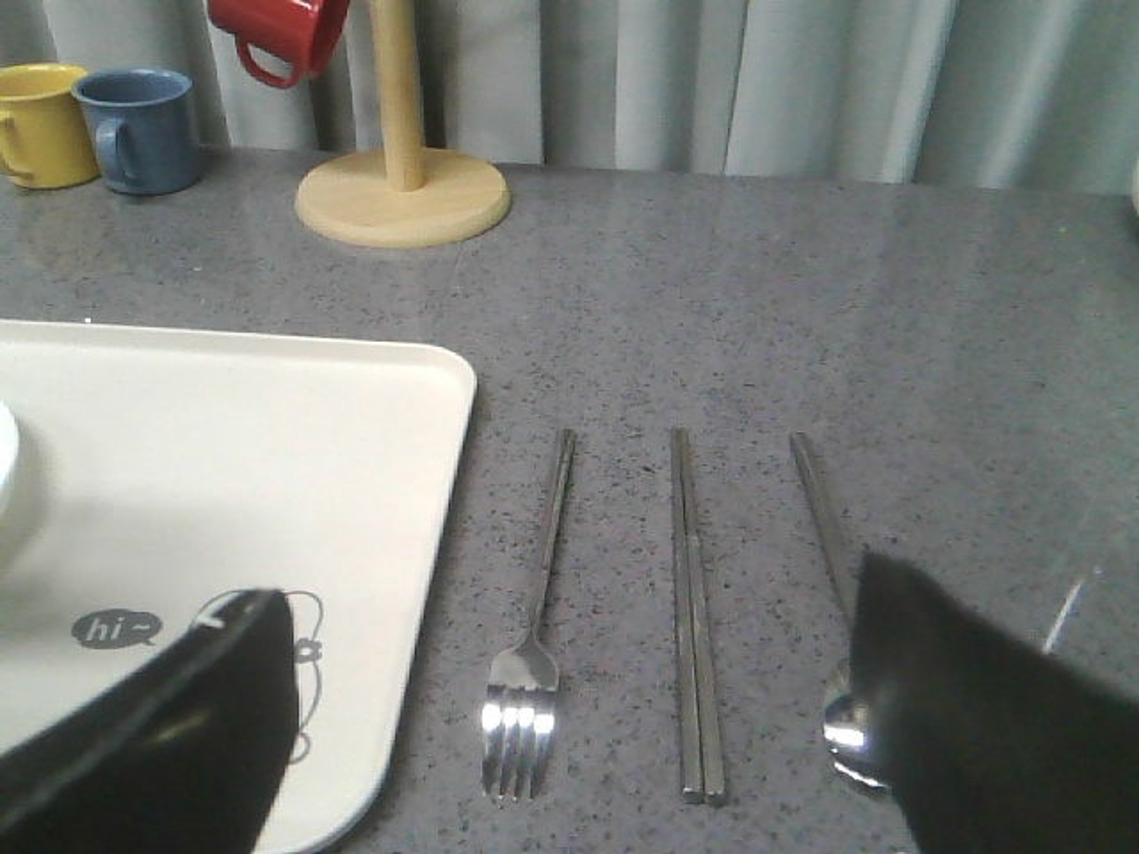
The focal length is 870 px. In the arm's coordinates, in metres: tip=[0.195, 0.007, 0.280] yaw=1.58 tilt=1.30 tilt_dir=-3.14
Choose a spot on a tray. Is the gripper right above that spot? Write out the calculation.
Tray: at (196, 467)
Spot straight below the gripper: below the image
Offset right in the image ~ -0.172 m
Offset up in the image ~ 0.230 m
Image right, in the arm's axes = (cos(yaw), sin(yaw)) = (cos(1.58), sin(1.58)) = (-0.009, 1.000)
Image up, in the arm's axes = (-sin(yaw), cos(yaw)) = (-1.000, -0.009)
Move = offset right * image right + offset up * image up = -0.172 * (-0.009, 1.000) + 0.230 * (-1.000, -0.009) = (-0.228, -0.174) m
New position = tip + move = (0.195, 0.007) + (-0.228, -0.174) = (-0.033, -0.167) m
Distance to move = sqrt((-0.228)**2 + (-0.174)**2) = 0.287 m
Lined up (within 0.02 m)? 0.287 >= 0.02, so no
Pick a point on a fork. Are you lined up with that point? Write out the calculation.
Fork: at (524, 671)
Spot straight below the gripper: below the image
Offset right in the image ~ -0.021 m
Offset up in the image ~ 0.122 m
Image right, in the arm's axes = (cos(yaw), sin(yaw)) = (cos(1.58), sin(1.58)) = (-0.009, 1.000)
Image up, in the arm's axes = (-sin(yaw), cos(yaw)) = (-1.000, -0.009)
Move = offset right * image right + offset up * image up = -0.021 * (-0.009, 1.000) + 0.122 * (-1.000, -0.009) = (-0.122, -0.022) m
New position = tip + move = (0.195, 0.007) + (-0.122, -0.022) = (0.073, -0.015) m
Distance to move = sqrt((-0.122)**2 + (-0.022)**2) = 0.124 m
Lined up (within 0.02 m)? 0.124 >= 0.02, so no
